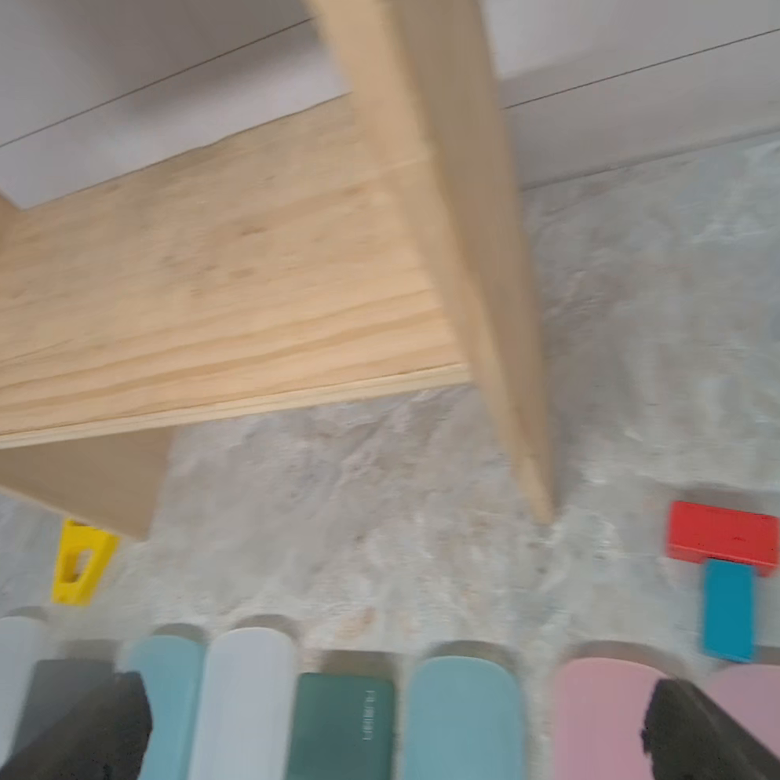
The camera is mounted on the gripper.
10 cm forward along the gripper axis — would that still leave it short of the red block at pixel x=707, y=532? Write 1 for yes and 0 for no.
1

From the wrist camera view, how far is the blue block at pixel x=727, y=577 from the fingertips? Reply in plain English.
It measures 30.4 cm.

Figure out whether the red block at pixel x=707, y=532 lies left or right of the hand. Reply in plain English.
I'm going with right.

